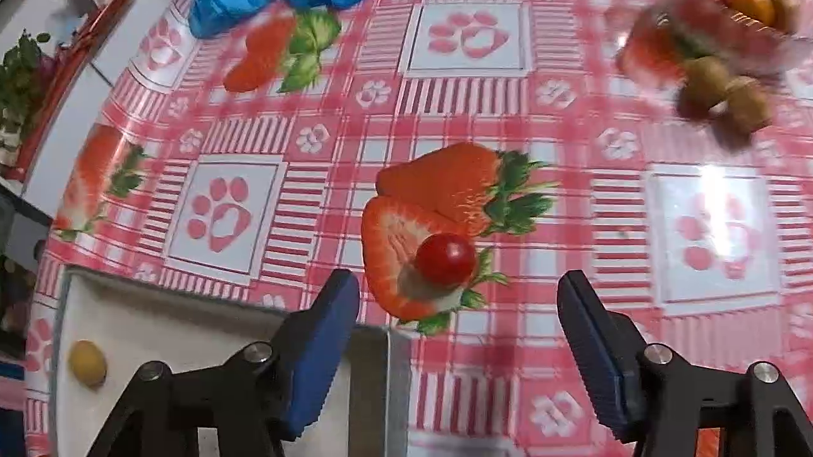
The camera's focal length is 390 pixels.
The estimated width of the red cherry tomato is 23 mm.
From the lens, the red cherry tomato is about 145 mm away.
The depth of the white tray is 145 mm.
